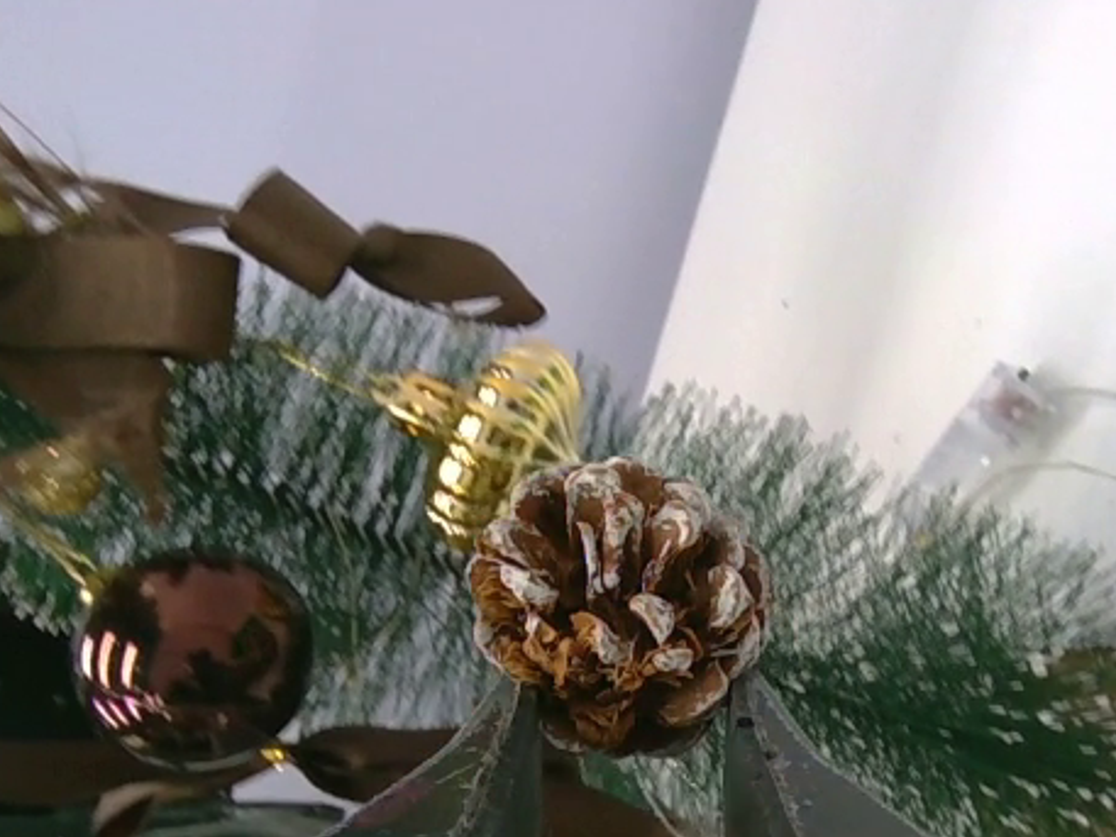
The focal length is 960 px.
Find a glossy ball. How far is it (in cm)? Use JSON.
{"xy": [191, 664], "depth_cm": 15.2}
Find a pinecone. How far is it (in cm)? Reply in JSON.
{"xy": [621, 591], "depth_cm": 13.0}
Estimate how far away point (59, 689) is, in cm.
26.4
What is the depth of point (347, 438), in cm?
21.0
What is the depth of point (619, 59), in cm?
72.2
